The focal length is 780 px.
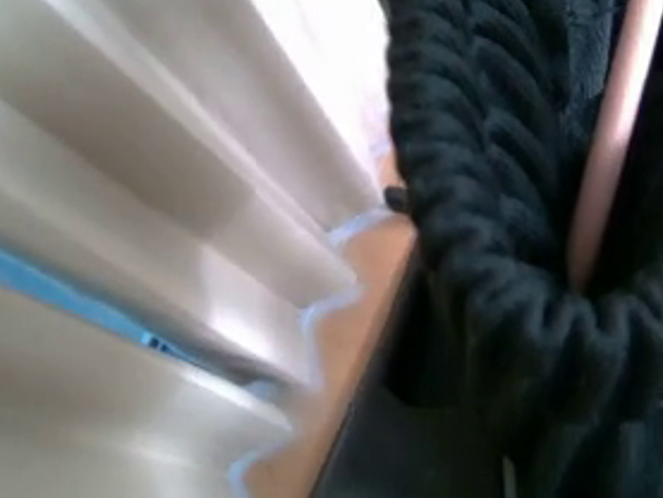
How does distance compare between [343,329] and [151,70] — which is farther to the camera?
[343,329]

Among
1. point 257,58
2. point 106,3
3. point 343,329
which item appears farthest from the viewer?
point 343,329

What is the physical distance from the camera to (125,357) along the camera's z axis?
3.283 feet

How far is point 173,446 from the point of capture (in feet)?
3.789

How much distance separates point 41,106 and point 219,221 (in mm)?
332

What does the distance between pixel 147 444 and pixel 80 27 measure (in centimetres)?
57.0

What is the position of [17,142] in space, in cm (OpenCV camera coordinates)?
(-28.2, -10.0, 77.7)

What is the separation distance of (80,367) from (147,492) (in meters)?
0.288

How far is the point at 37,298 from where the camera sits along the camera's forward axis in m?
0.872

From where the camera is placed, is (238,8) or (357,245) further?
(357,245)

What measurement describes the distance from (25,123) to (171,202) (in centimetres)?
23.5

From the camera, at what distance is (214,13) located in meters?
0.914

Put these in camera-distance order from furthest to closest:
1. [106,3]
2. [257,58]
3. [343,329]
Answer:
[343,329]
[257,58]
[106,3]

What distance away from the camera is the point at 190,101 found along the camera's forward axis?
37.45 inches

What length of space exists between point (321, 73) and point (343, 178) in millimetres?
242

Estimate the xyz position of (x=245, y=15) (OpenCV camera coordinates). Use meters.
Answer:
(-0.100, -0.280, 0.956)

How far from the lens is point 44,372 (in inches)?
35.64

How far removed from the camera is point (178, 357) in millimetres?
1110

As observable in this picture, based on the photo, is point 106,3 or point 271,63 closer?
point 106,3

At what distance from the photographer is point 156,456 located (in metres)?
1.138

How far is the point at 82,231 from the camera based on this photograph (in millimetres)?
878

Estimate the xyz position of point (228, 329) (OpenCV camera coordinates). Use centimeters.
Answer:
(-14.0, 11.2, 117.0)

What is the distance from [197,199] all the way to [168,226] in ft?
0.159
